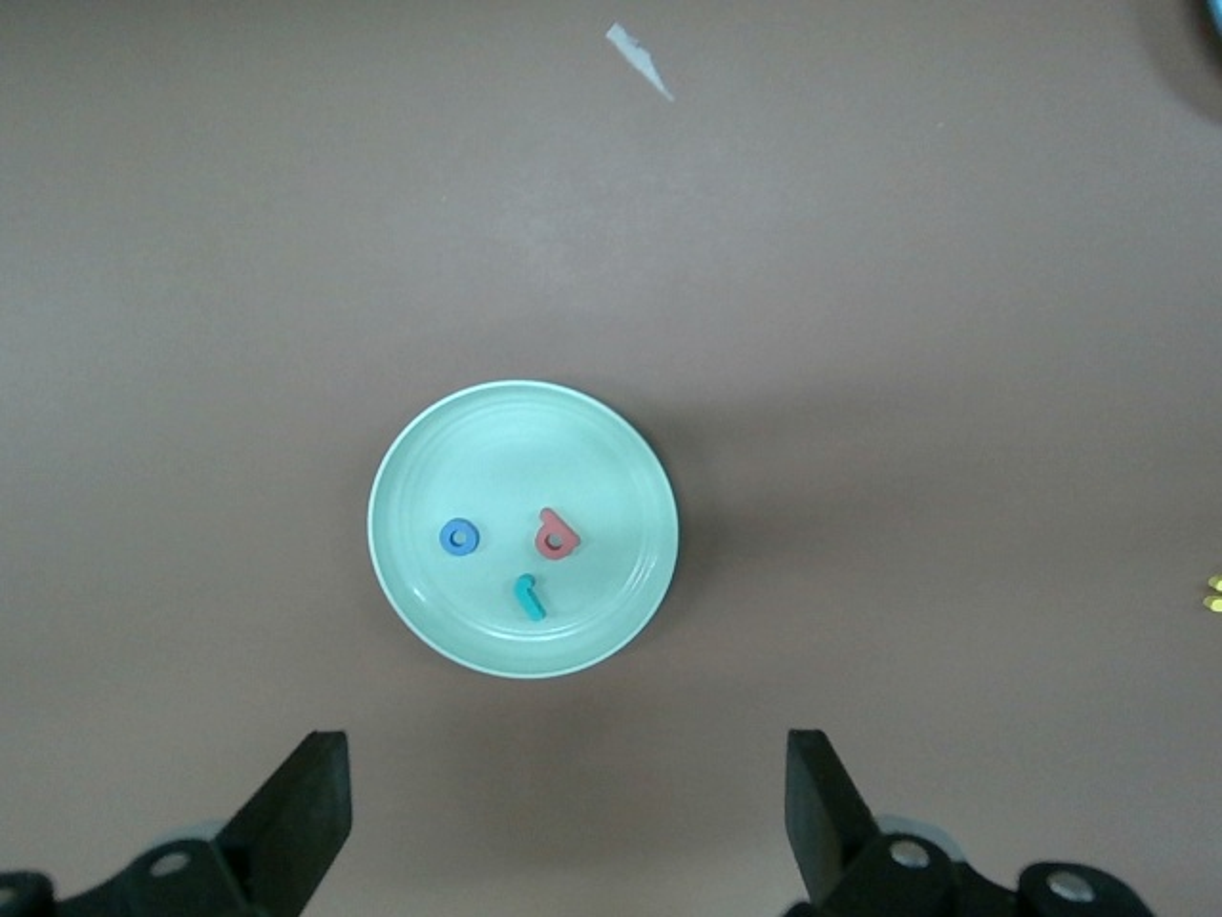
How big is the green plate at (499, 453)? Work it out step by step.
True size: about 19.7 cm
Opposite edges: (414, 420), (631, 637)
Apparent size = sqrt((631 - 414)^2 + (637 - 420)^2) = 307 px
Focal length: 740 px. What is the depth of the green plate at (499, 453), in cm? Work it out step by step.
Depth = focal length * true size / apparent size = 740 * 19.7 / 307 = 47.5 cm
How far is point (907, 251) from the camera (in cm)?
45.3
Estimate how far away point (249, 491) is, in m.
0.492
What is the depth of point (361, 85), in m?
0.438
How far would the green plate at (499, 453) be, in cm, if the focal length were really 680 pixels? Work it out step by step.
Depth = focal length * true size / apparent size = 680 * 19.7 / 307 = 43.6 cm
